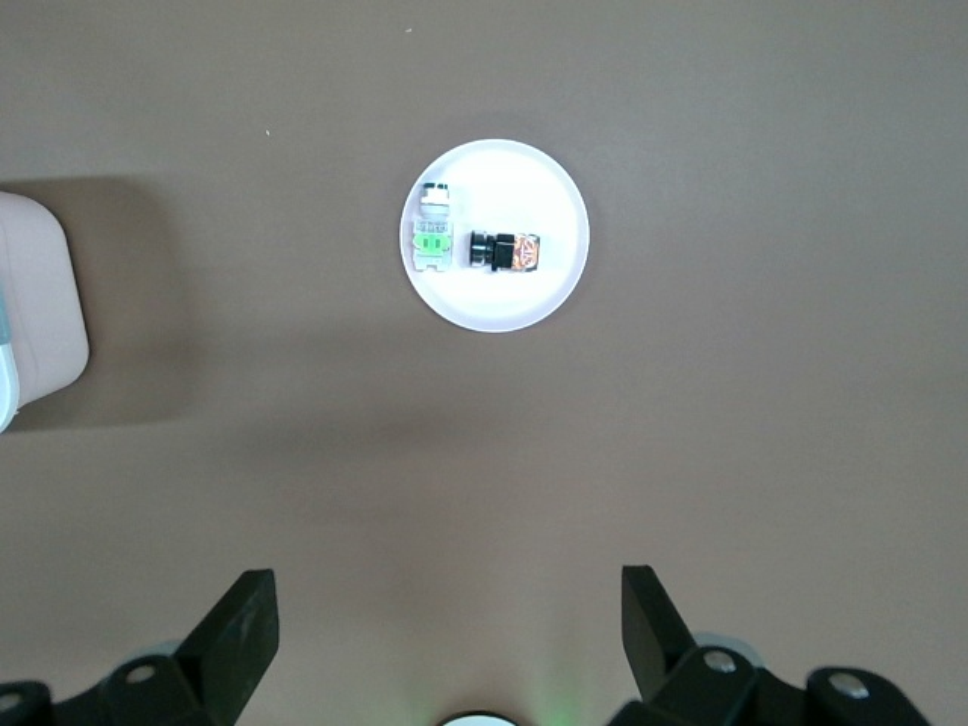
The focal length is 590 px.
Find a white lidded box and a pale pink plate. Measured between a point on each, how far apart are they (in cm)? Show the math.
White lidded box: at (37, 301), depth ≈ 52.3 cm
Pale pink plate: at (507, 310), depth ≈ 59.5 cm
Difference in the image plane ≈ 42.7 cm
Depth difference = 59.5 - 52.3 = 7.2 cm
Total distance = √(difference in the image plane² + depth difference²) = √(42.7² + 7.2²) = 43.3 cm
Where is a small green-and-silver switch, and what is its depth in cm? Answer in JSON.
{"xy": [433, 233], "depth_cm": 55.8}
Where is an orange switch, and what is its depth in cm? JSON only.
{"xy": [504, 253], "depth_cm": 56.4}
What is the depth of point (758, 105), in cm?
55.4
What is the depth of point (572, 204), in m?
0.567
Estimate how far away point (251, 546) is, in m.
0.660
